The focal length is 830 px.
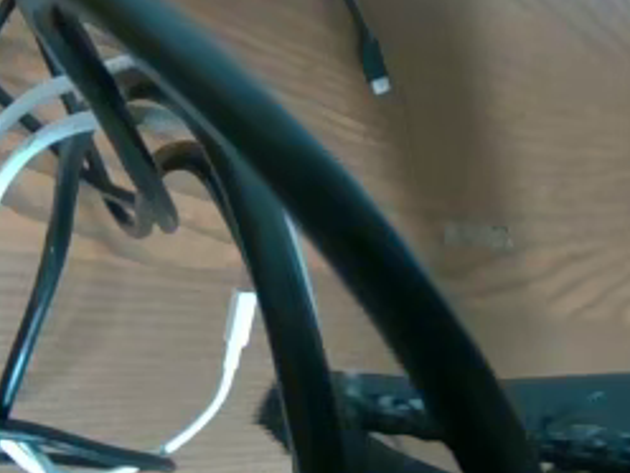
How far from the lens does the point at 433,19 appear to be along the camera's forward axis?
457 millimetres

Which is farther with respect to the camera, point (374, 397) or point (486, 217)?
point (486, 217)

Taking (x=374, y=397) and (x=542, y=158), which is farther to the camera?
(x=542, y=158)

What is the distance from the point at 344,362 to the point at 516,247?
0.173 meters

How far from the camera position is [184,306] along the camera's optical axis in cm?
37.6

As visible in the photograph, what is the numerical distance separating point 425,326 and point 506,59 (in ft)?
1.538

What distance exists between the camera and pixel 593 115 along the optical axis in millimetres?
594

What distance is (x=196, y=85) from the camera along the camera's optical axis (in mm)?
71

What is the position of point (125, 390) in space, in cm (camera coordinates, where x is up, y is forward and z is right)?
(-6.7, 36.2, -8.3)

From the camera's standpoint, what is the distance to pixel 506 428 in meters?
0.072

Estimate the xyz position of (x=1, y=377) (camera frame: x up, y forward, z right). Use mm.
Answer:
(-55, 321, -121)

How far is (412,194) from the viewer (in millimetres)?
471

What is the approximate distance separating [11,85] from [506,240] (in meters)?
0.344

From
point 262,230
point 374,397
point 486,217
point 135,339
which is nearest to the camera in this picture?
point 262,230

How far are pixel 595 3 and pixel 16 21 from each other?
417 mm

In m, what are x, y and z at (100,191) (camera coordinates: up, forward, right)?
(0.018, 0.332, -0.086)

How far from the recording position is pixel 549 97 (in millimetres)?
553

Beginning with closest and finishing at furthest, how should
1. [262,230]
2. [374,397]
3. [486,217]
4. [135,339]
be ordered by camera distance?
1. [262,230]
2. [374,397]
3. [135,339]
4. [486,217]

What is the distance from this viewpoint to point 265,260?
80 mm

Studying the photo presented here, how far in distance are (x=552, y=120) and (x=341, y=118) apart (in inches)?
8.00

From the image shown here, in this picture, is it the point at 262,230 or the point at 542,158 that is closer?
the point at 262,230

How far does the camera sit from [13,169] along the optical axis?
11.50 inches

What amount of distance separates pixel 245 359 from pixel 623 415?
275 millimetres
